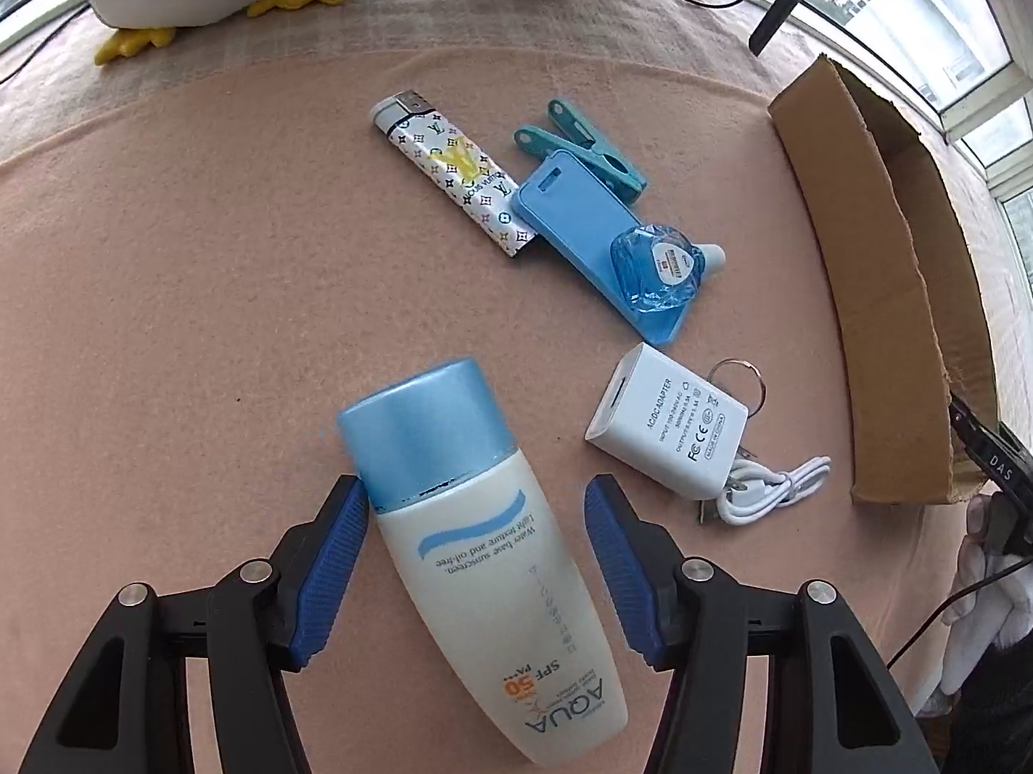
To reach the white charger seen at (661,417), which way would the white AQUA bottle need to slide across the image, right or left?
right
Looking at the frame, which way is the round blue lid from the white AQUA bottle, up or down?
up
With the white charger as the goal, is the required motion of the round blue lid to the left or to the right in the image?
right
